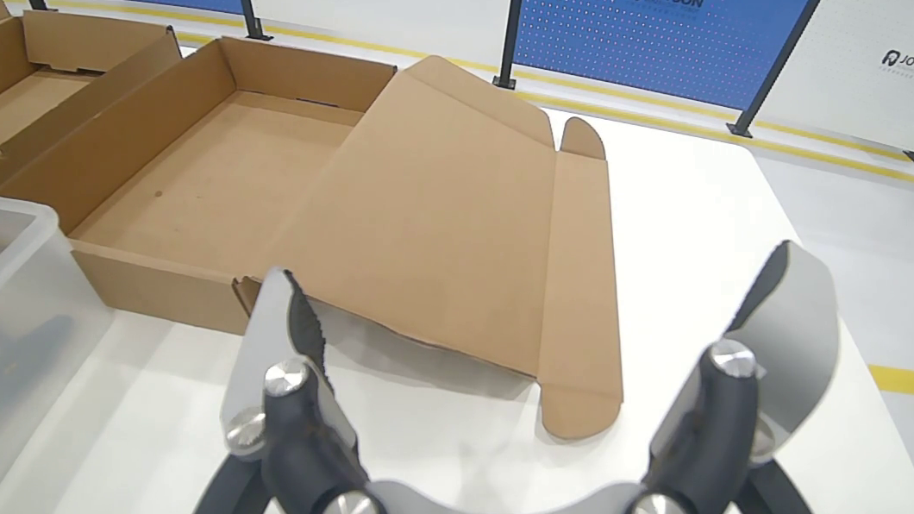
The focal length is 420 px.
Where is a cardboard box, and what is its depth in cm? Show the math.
Pixel: (423, 203)
Edges: (83, 125), (614, 281)
Apparent span = sqrt((614 - 83)^2 + (281 - 125)^2) = 553 px
Actual span ≈ 48.5 cm
Depth = focal length * actual span / apparent span = 420 * 48.5 / 553 = 36.8 cm
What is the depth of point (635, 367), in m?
0.326
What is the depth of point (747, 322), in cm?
8.4
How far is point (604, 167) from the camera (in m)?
0.502
